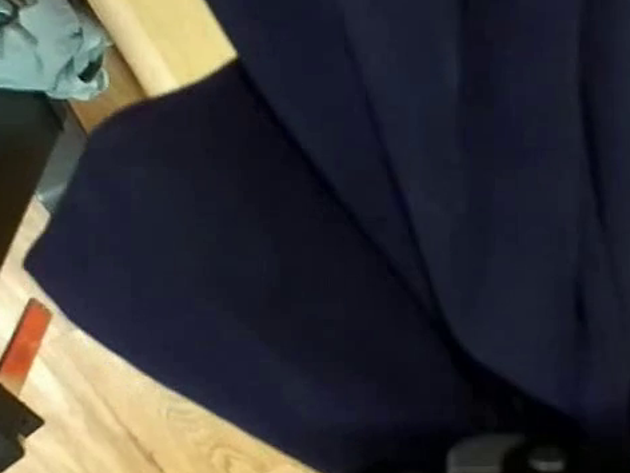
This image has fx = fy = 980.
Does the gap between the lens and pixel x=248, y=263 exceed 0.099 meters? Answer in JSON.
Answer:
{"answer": true}
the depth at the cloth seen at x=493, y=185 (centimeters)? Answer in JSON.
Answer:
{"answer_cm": 13.7}
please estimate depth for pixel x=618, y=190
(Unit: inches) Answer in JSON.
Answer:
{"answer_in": 5.3}
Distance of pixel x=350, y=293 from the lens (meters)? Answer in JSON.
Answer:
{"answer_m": 0.149}
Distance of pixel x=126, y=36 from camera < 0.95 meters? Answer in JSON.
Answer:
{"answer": true}
